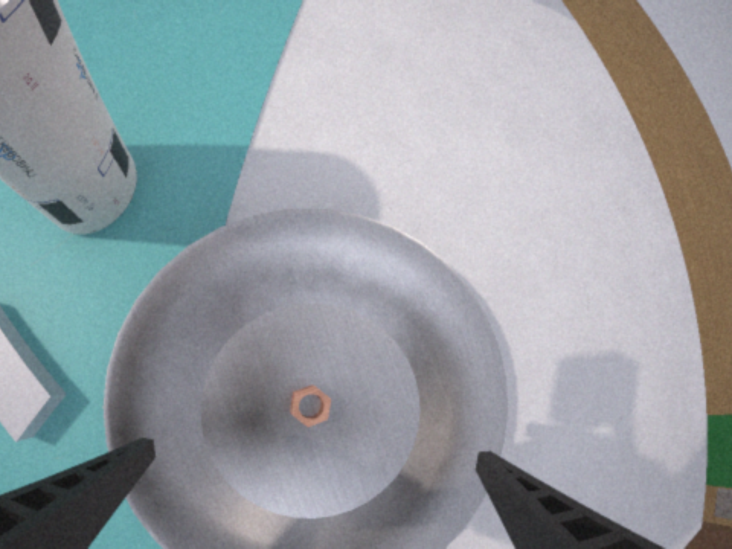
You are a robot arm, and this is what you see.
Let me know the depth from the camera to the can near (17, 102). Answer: 2.6 in
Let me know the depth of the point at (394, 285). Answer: 7.1 in
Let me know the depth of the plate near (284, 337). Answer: 6.7 in
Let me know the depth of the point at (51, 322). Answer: 5.5 in
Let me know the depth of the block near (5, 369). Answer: 4.5 in
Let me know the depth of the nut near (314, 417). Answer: 6.3 in
